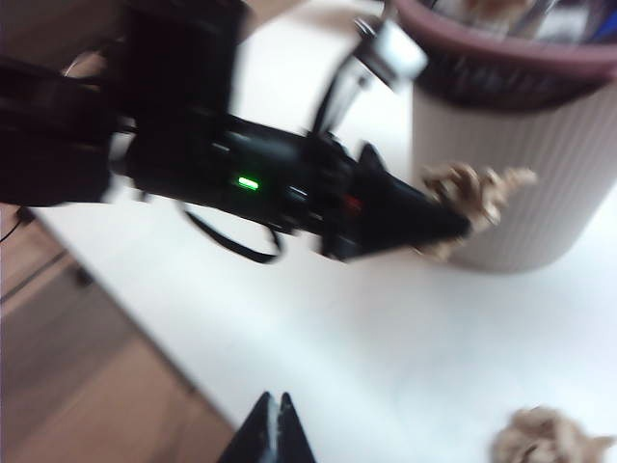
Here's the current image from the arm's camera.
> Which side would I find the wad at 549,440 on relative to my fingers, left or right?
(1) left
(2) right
(2) right
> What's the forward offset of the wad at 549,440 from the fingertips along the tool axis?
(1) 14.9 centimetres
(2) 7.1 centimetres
(1) 14.9 centimetres
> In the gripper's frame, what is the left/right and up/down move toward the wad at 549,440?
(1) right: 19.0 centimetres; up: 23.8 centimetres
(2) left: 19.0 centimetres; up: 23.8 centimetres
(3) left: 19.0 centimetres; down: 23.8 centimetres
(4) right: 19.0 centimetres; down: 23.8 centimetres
(4) right: 19.0 centimetres; down: 23.8 centimetres
